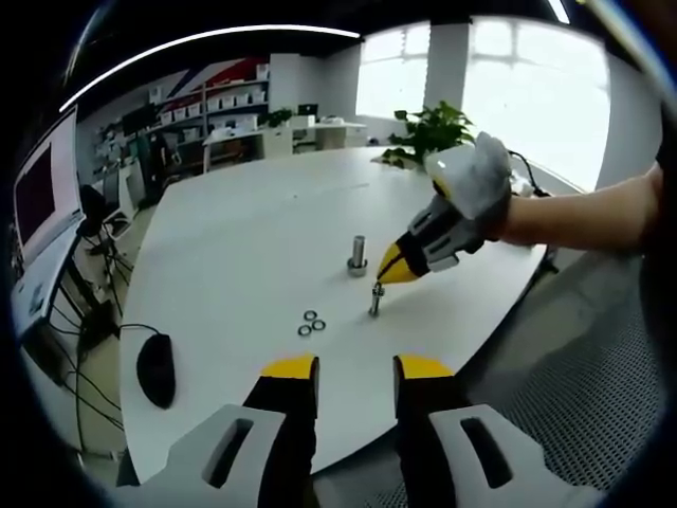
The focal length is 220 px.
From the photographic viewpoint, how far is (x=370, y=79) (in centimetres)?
314.6

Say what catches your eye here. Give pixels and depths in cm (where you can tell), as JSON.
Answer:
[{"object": "white table", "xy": [233, 265], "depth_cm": 37.9}, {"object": "black mouse", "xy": [156, 368]}, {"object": "potted plant", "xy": [428, 132], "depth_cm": 84.6}]

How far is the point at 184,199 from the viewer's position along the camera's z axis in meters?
0.632

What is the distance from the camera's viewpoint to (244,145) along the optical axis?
13.287ft

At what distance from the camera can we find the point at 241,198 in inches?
24.34

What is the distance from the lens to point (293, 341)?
0.889 ft

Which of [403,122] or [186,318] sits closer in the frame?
[186,318]

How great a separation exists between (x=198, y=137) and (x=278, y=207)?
17.495ft

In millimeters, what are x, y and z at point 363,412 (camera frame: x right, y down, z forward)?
(11, 168, 203)

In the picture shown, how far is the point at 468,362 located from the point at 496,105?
274.9cm

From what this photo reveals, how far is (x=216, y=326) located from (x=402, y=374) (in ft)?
0.959

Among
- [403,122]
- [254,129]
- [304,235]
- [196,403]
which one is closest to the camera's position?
[196,403]

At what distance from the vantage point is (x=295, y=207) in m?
0.572

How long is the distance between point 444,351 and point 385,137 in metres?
3.859

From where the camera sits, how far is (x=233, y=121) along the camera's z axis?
397.0 centimetres

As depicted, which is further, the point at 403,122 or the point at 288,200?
the point at 403,122

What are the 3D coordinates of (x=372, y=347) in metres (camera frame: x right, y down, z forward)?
(0.025, 0.115, 0.271)

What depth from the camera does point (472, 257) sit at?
439mm
